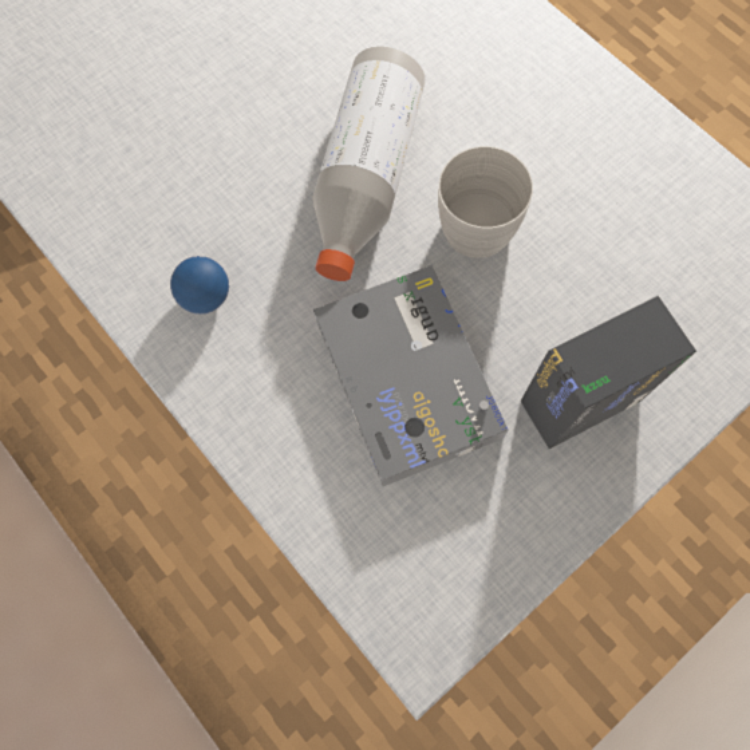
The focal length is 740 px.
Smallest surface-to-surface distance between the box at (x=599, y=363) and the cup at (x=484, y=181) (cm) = 11.5
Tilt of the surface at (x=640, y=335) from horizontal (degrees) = 0
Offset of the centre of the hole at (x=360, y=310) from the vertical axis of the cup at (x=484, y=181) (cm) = 13.4
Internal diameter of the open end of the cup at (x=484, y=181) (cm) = 7.2
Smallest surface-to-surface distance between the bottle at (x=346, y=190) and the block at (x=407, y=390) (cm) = 1.4
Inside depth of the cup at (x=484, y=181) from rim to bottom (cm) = 5.9
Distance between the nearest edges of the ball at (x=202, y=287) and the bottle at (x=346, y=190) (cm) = 7.3
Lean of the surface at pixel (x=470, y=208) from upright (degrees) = 90
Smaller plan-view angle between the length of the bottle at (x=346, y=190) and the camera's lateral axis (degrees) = 76
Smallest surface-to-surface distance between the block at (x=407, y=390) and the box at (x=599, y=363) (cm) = 2.5
